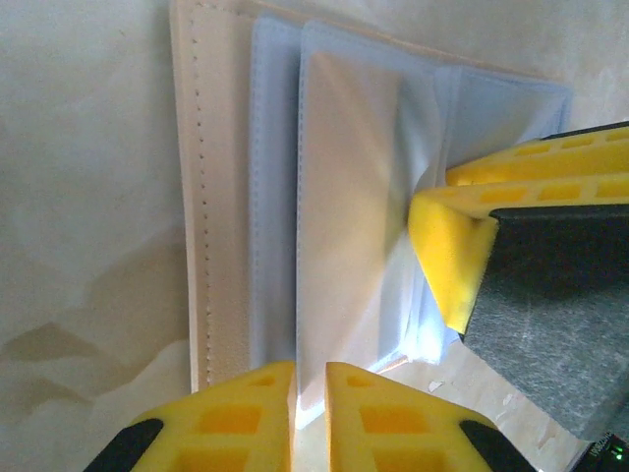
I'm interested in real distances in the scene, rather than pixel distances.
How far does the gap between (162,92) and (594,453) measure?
456 millimetres

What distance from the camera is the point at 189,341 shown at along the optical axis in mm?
90

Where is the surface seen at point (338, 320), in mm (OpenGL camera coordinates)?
(9, -23, -109)

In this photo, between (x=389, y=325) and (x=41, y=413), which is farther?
(x=389, y=325)

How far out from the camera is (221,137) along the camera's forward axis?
0.260ft

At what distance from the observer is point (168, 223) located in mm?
81

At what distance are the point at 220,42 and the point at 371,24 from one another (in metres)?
0.047

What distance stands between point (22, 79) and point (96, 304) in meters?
0.042

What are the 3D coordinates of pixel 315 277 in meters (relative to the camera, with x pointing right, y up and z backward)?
(0.002, -0.010, -0.100)

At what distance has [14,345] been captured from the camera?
69 millimetres

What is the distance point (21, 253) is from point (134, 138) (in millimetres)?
28

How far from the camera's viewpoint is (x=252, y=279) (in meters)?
0.091

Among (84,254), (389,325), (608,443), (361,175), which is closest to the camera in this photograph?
(84,254)

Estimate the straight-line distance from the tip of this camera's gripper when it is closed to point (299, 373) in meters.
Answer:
0.011

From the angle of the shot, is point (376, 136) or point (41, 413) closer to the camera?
point (41, 413)

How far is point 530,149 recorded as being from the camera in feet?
0.394

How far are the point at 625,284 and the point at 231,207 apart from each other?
0.077m

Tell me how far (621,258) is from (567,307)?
0.047 ft

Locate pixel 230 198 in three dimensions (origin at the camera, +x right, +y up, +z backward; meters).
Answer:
(-0.017, 0.009, -0.083)

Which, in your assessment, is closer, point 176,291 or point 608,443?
point 176,291

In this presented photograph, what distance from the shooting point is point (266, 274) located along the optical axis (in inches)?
3.65

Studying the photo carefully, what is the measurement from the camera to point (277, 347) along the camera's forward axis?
0.325ft

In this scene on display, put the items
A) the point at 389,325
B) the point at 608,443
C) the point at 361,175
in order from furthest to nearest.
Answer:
the point at 608,443 > the point at 389,325 > the point at 361,175

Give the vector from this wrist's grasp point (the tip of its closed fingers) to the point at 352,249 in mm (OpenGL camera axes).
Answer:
(11, 32, -13)

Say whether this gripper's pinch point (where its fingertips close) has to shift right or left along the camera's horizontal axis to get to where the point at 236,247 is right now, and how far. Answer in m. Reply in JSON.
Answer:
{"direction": "left", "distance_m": 0.017}

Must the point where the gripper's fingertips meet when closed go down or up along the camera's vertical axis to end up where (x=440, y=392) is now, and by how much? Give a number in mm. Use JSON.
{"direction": "down", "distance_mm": 32}

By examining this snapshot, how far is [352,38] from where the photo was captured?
9.3 centimetres
